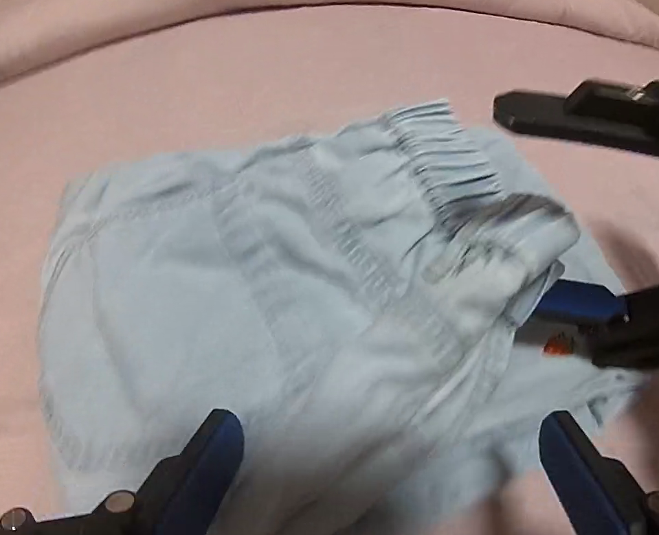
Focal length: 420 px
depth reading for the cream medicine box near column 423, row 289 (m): no cream medicine box visible
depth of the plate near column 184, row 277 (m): not in view
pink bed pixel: column 326, row 60
